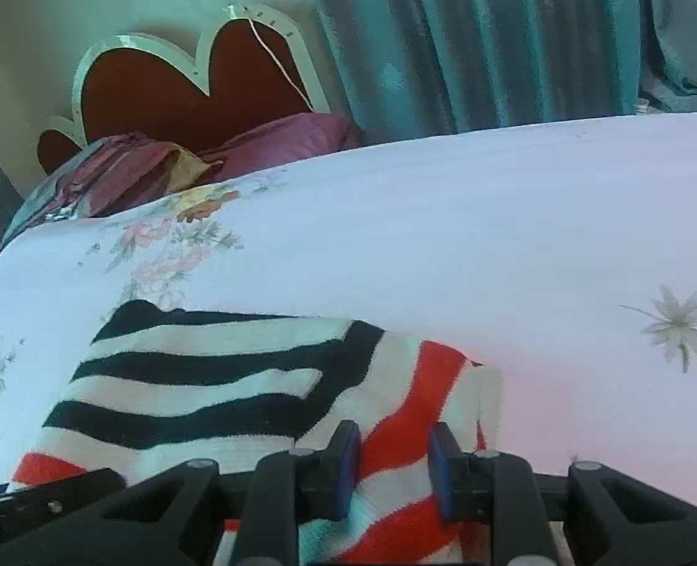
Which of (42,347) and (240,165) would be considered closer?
(42,347)

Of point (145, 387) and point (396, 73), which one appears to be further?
point (396, 73)

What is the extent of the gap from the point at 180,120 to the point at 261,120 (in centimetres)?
32.0

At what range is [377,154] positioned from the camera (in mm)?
387

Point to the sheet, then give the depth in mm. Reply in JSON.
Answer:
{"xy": [594, 253], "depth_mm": 213}

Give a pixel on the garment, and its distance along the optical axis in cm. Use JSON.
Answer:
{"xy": [233, 384], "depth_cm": 17.9}

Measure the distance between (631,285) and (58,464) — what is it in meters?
0.27

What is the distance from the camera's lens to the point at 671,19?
85.8 centimetres

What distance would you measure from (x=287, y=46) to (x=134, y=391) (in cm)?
136.2

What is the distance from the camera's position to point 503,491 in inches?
3.06

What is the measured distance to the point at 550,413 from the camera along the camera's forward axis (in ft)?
0.51

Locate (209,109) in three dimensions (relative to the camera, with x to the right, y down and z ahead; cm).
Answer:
(-49.0, -60.8, 148.7)

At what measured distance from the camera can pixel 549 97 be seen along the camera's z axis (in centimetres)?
117.2

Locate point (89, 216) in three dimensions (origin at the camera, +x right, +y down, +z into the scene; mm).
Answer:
(-679, -187, 1071)

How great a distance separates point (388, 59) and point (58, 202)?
3.341 feet

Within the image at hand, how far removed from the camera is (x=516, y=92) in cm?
120.5

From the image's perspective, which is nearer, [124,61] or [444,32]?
[444,32]

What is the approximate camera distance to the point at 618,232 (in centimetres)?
21.9

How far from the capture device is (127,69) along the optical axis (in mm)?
1441
